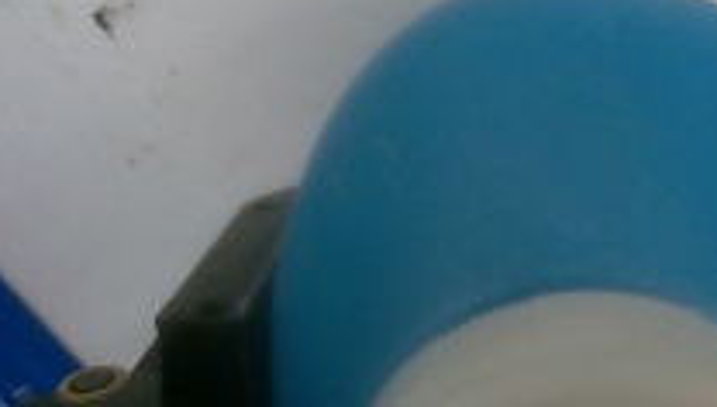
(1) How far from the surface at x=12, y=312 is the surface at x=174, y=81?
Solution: 9.3 cm
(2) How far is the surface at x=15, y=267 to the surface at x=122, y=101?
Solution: 6.8 cm
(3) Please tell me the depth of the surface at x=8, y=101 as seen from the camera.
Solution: 24.4 cm
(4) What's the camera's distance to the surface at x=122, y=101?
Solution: 23.8 cm
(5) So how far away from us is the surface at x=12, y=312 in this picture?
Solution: 25.4 cm
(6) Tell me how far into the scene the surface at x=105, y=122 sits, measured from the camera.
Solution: 24.1 cm
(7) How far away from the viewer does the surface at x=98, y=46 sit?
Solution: 23.5 cm
